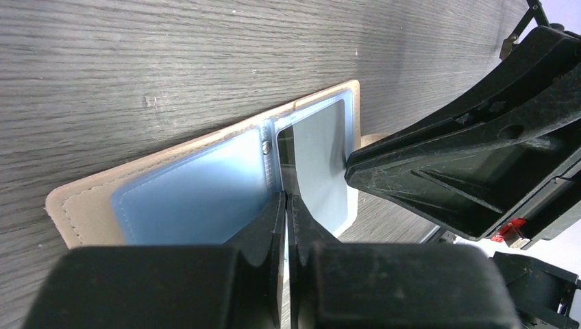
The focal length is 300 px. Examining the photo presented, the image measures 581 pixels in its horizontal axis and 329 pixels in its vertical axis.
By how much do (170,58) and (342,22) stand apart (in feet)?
0.325

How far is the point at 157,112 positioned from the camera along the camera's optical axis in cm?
10.0

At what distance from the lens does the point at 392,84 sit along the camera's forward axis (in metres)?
0.216

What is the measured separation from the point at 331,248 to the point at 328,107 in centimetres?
13.1

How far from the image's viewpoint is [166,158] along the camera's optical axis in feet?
0.338

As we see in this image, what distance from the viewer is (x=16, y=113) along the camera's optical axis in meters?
0.075

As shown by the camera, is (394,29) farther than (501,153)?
Yes

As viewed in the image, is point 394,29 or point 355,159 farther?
point 394,29

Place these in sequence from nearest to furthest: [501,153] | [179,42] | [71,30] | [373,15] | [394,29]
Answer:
[71,30], [179,42], [501,153], [373,15], [394,29]

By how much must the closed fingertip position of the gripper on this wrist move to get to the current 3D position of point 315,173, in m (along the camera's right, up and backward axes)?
(0.017, 0.014, -0.015)

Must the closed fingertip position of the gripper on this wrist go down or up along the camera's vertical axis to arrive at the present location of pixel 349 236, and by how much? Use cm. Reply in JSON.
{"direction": "down", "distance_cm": 3.7}

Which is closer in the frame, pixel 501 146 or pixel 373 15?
pixel 501 146

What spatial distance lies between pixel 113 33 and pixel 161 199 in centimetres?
5.3

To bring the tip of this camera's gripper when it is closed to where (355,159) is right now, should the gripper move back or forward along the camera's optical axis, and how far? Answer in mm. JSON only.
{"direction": "forward", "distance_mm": 22}

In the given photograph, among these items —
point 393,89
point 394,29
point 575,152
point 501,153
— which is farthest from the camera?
point 393,89

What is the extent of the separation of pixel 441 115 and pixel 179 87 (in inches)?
5.32

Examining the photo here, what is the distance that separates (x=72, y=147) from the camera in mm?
85

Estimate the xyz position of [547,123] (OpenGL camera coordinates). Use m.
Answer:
(0.106, 0.017, -0.121)

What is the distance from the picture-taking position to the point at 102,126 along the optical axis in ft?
0.293

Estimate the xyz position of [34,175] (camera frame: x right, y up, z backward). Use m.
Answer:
(-0.071, -0.003, -0.081)

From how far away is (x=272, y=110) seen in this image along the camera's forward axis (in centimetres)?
13.6

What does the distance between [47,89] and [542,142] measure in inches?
7.19

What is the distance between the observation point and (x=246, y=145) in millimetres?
126

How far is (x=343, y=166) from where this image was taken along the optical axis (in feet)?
0.605

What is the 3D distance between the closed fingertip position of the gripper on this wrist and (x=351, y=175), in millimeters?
42

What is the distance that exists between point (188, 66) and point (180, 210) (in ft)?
0.171

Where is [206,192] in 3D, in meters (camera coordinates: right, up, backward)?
(-0.033, -0.011, -0.115)
